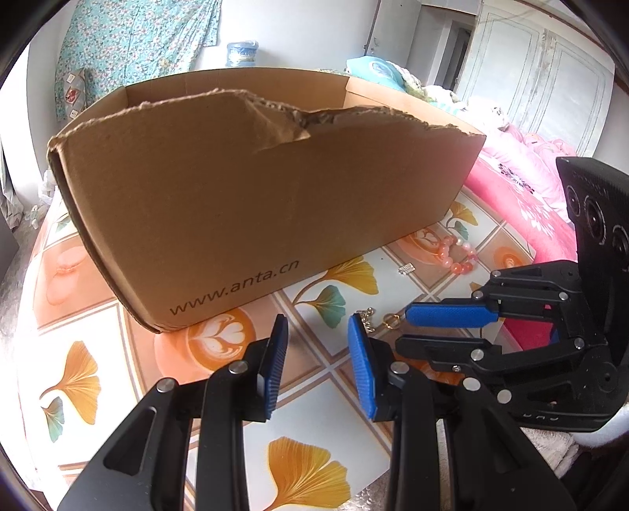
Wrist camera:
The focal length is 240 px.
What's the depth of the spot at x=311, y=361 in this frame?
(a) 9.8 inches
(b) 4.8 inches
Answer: b
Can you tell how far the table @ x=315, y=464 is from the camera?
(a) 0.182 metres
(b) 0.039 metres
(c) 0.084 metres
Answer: c
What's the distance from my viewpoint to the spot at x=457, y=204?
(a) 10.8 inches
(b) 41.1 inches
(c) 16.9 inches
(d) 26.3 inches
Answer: a
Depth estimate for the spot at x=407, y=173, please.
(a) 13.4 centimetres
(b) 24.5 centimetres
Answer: a
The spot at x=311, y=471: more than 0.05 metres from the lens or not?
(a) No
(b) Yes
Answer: b
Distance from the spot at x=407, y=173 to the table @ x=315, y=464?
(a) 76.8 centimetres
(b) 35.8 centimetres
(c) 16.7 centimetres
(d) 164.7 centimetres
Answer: c
